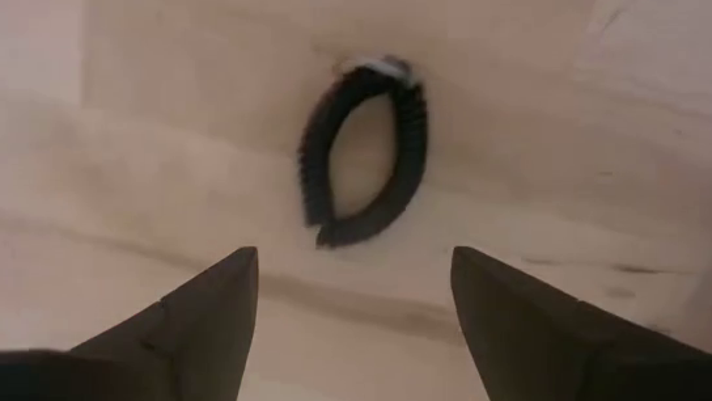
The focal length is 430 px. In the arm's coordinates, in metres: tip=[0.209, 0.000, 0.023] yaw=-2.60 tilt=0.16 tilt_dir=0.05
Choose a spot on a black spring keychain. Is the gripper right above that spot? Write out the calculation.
Black spring keychain: pixel (363, 155)
Going straight down, the gripper lands at: (366, 202)
Error right in the picture ≈ -0.002 m
Error up in the picture ≈ 0.018 m
Picture right, in the arm's axes = (cos(yaw), sin(yaw)) = (cos(-2.60), sin(-2.60)) = (-0.857, -0.516)
Picture up, in the arm's axes = (-sin(yaw), cos(yaw)) = (0.516, -0.857)
Move = error right × picture right + error up × picture up = -0.002 × (-0.857, -0.516) + 0.018 × (0.516, -0.857) = (0.011, -0.014) m
Target = tip + move = (0.209, 0.000) + (0.011, -0.014) = (0.220, -0.014) m
Length of the move = √(0.011² + (-0.014)²) = 0.018 m
Lined up (within 0.02 m)? 0.018 < 0.02, so yes
